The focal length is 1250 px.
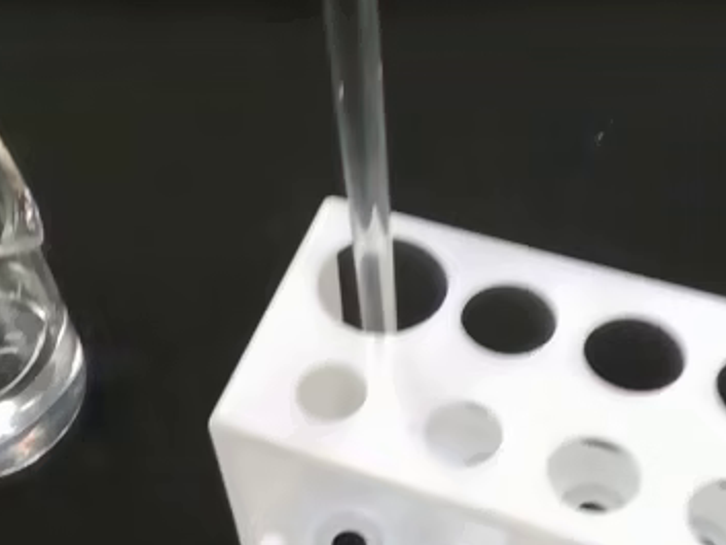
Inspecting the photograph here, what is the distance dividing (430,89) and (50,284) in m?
0.171

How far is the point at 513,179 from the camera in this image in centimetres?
43.0

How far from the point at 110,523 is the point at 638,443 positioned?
0.162 metres

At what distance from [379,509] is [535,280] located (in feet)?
0.299

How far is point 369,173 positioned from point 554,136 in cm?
22.0

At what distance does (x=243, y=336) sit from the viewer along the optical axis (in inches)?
15.52

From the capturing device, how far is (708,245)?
41.0 centimetres

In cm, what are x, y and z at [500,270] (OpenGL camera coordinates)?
(3.2, 0.0, -29.5)

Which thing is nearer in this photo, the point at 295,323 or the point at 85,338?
the point at 295,323

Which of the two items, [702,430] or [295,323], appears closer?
[702,430]

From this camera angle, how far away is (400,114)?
1.477 feet

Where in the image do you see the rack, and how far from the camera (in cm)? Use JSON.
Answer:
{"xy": [574, 529], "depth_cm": 25.4}

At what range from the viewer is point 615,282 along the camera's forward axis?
0.291m

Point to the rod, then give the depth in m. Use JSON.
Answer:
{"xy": [354, 97], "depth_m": 0.214}

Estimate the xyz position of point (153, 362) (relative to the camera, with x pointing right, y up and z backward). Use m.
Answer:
(-0.066, -0.028, -0.389)

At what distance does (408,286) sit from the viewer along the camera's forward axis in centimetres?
30.3

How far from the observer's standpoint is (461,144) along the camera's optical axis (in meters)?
0.440

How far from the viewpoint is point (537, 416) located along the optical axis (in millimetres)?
271

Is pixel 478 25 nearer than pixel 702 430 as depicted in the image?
No
